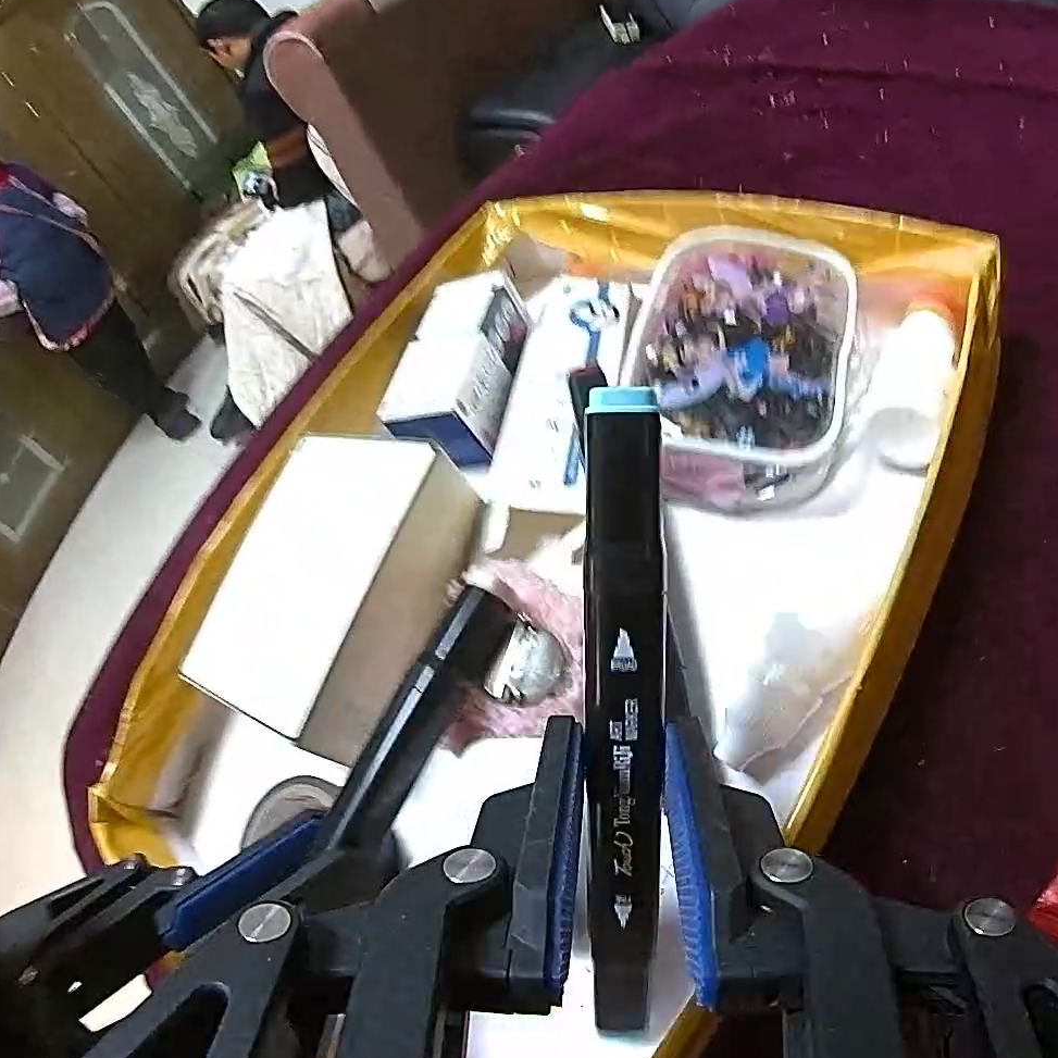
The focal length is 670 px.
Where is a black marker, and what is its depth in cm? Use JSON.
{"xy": [626, 560], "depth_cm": 11.0}
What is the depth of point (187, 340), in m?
2.389
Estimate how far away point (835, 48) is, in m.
0.358
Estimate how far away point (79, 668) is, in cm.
161.8
